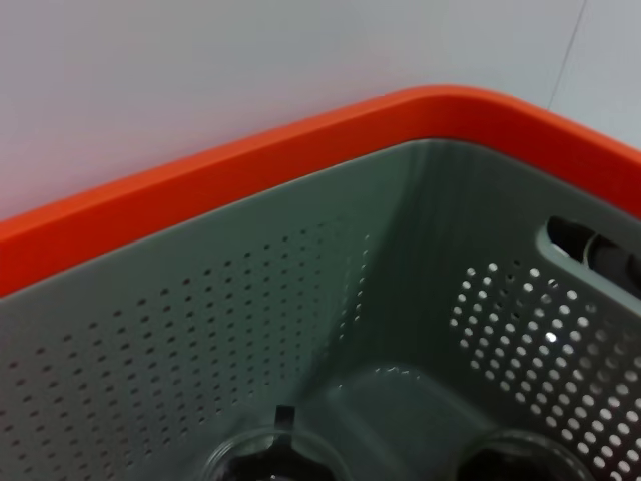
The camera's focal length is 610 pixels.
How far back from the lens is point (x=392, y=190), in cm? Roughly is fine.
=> I'd say 31 centimeters.
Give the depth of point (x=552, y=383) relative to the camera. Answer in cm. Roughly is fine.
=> Roughly 33 centimeters.
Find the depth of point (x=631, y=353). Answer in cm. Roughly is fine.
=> I'd estimate 28 centimeters.
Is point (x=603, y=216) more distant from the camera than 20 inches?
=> nope
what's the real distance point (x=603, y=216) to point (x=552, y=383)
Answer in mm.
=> That's roughly 103 millimeters.
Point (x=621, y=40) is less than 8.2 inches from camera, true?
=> nope
